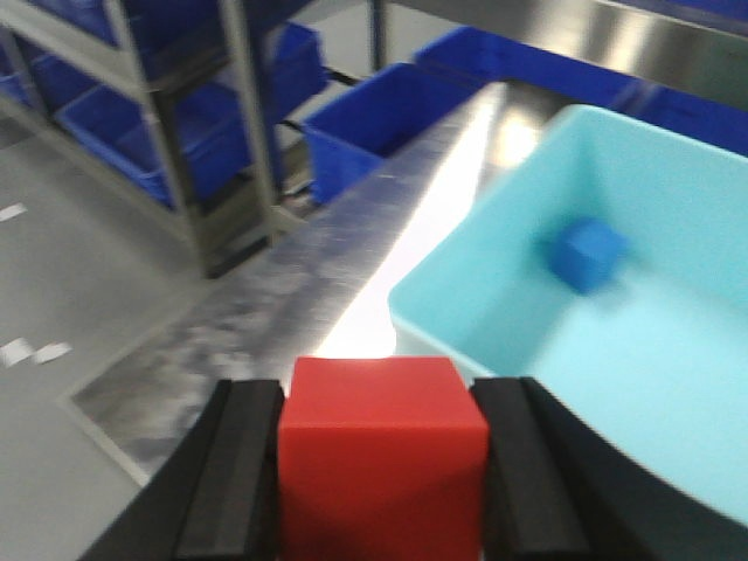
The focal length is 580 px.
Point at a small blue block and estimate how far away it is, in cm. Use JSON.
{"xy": [584, 254], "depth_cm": 39.5}
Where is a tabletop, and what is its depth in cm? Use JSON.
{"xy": [292, 303], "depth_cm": 41.1}
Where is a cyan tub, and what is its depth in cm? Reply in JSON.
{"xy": [678, 386], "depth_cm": 36.0}
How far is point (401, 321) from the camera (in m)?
0.27
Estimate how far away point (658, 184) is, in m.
0.40
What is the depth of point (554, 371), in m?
0.37
